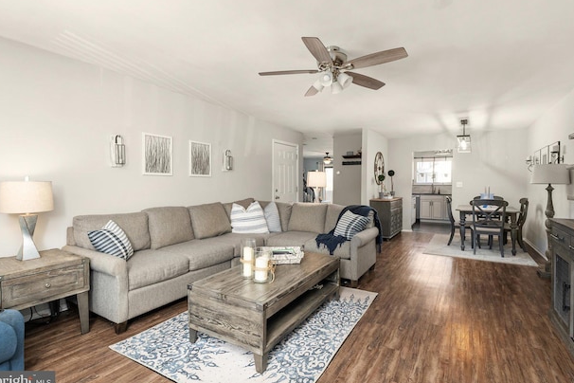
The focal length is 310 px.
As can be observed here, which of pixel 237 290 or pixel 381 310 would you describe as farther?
pixel 381 310

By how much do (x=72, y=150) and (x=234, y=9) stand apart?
2.13 m

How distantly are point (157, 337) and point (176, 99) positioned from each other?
2.89 m

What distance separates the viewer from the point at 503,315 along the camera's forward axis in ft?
9.15

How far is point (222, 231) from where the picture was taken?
4.17 meters

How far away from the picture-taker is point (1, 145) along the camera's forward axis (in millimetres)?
2560

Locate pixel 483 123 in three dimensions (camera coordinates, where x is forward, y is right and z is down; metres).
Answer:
(5.85, 3.79, -1.31)

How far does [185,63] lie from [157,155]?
4.21 feet

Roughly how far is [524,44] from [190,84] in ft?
10.9

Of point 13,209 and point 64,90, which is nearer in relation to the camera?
point 13,209

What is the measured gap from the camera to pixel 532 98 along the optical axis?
403cm

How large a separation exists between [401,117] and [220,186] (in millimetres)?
3260

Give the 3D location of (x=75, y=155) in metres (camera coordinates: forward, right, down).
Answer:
(3.03, -2.06, -0.35)

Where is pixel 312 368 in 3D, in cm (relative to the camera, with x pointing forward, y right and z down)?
(202, 17, 116)

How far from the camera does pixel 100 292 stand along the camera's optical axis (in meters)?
2.60

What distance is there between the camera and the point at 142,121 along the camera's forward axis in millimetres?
3638

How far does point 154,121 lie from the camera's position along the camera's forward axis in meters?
3.78

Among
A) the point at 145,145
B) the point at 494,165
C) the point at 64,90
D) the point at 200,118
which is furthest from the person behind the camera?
the point at 494,165

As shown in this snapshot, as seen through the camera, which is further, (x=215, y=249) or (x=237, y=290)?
(x=215, y=249)

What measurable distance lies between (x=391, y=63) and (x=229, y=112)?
2743 millimetres

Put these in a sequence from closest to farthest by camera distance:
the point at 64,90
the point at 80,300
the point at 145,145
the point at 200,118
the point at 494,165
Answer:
the point at 80,300 → the point at 64,90 → the point at 145,145 → the point at 200,118 → the point at 494,165

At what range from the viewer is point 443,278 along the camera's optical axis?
3.88m

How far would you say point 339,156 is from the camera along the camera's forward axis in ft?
24.4
